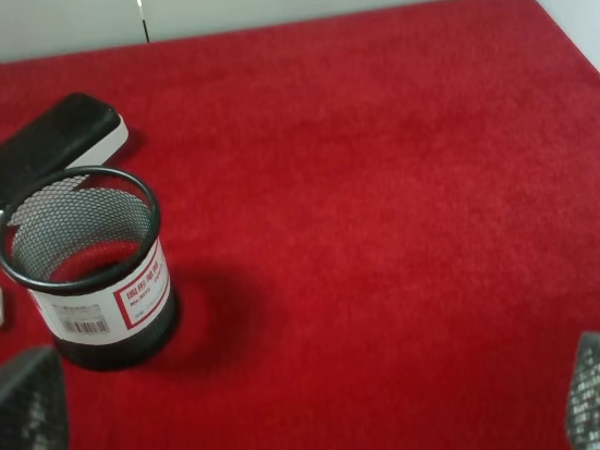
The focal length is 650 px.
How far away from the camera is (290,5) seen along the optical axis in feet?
2.155

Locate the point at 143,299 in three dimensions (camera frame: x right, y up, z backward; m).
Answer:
(-0.091, -0.043, -0.379)

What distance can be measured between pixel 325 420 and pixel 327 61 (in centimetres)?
35.2

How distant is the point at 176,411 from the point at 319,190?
0.654 ft

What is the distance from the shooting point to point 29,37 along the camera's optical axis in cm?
62.7

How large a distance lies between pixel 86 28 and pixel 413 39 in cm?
31.4

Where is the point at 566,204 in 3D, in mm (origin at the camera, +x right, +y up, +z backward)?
(196, 15, -488)

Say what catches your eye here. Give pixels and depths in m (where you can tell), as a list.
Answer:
- black-and-white eraser (45,151): 0.495 m
- black mesh cup (88,271)

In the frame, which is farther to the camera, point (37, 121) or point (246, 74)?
point (246, 74)

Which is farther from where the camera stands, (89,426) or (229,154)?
(229,154)

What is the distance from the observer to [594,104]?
1.845ft

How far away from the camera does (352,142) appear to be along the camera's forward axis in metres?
0.540

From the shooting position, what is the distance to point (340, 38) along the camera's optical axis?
637 millimetres

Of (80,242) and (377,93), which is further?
(377,93)

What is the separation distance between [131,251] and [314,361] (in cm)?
14.3

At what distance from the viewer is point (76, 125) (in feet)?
1.686

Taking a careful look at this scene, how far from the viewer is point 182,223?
0.486 meters

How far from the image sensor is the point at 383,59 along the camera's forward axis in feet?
2.010
